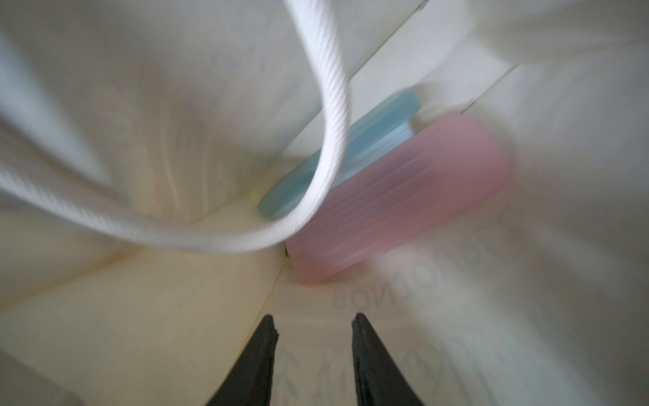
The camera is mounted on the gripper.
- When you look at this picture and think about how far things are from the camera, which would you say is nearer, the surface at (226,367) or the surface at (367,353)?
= surface at (367,353)
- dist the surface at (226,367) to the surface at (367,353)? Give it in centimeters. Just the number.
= 22.2
